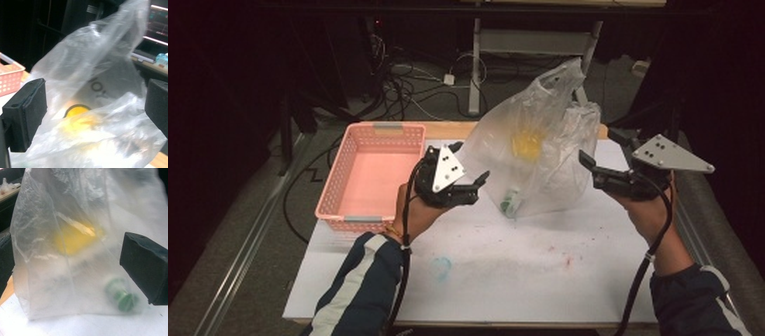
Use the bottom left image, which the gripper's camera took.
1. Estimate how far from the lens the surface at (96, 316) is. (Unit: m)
0.275
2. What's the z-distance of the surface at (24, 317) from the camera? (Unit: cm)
30.1
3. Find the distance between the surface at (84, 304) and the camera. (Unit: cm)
28.6
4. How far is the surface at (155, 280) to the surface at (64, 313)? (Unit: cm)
24.2
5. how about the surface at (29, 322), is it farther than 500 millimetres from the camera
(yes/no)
no
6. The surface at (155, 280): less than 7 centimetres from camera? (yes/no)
no
